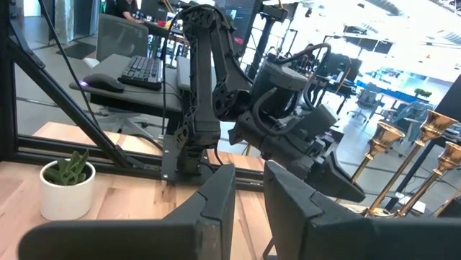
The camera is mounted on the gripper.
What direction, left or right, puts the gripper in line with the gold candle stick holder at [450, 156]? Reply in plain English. Right, that's it.
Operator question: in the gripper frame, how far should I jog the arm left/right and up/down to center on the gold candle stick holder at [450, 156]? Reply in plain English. It's 283 mm to the right and 83 mm down in the gripper's frame.
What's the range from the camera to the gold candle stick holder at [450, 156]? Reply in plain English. Roughly 306 mm from the viewpoint.
